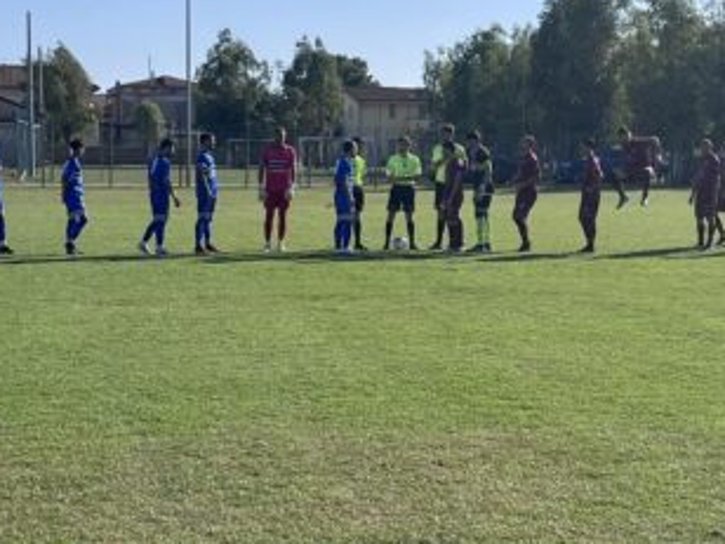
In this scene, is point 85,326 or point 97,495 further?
point 85,326

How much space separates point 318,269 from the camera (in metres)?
17.5

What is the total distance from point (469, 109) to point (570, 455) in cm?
6779

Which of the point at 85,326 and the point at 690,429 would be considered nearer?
the point at 690,429

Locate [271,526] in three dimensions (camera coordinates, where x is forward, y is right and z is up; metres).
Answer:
(5.75, -0.41, -1.14)

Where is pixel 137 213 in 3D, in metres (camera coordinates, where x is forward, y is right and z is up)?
(30.75, -5.45, 1.43)

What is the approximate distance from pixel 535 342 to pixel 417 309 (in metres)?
2.47

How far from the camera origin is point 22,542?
550 centimetres

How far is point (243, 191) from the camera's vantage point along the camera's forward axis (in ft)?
148

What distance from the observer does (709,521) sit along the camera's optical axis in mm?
5865

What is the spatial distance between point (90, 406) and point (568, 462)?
10.4 feet

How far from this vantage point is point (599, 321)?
12403mm

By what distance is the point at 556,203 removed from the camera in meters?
38.6

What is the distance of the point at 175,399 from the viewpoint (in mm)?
8469

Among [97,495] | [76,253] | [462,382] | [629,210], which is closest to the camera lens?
[97,495]

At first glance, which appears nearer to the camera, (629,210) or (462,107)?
(629,210)

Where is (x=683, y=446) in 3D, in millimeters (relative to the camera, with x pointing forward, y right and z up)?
(7287, 1816, -985)

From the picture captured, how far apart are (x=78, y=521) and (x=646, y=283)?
11198 mm

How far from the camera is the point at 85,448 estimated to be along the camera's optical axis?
7.12m

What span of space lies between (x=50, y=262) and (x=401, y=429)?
1142cm

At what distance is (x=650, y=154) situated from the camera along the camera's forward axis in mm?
54121

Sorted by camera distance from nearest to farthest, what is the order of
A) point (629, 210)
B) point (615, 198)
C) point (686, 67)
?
point (629, 210) < point (615, 198) < point (686, 67)

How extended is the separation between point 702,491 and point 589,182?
50.2 feet
